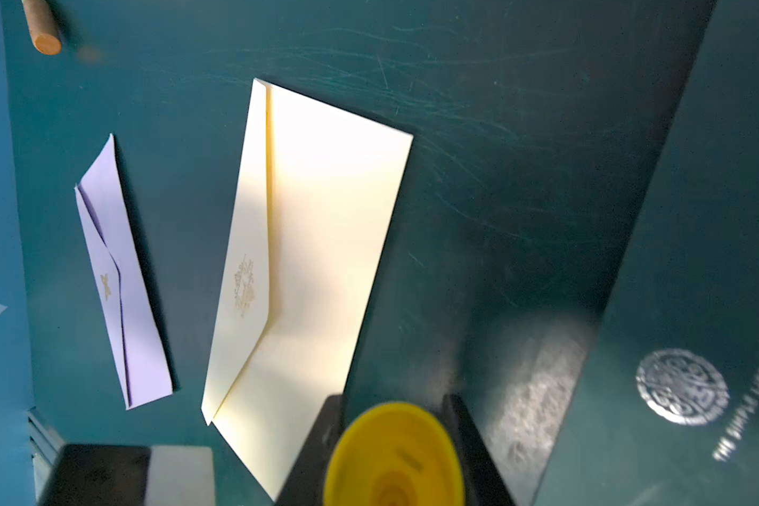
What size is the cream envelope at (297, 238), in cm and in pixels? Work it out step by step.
Real size ≈ 22.1 cm
Opposite edges: (238, 455), (333, 107)
Apparent size = √((333 - 238)² + (455 - 107)²) = 361 px
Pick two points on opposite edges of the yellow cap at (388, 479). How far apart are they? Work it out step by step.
Real size ≈ 2.5 cm
Opposite edges: (325, 479), (462, 479)
Apparent size = 462 - 325 = 137 px
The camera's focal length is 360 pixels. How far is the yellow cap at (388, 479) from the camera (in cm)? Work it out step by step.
Depth = focal length × real size / apparent size = 360 × 2.5 / 137 = 6.6 cm
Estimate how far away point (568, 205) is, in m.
0.12
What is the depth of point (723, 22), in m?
0.10
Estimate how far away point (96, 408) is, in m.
0.40
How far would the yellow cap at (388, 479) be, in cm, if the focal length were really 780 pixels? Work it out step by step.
Depth = focal length × real size / apparent size = 780 × 2.5 / 137 = 14.2 cm
